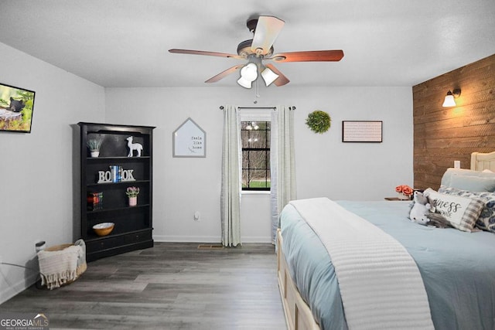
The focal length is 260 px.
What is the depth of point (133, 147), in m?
3.930
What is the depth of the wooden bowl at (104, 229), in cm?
360.5
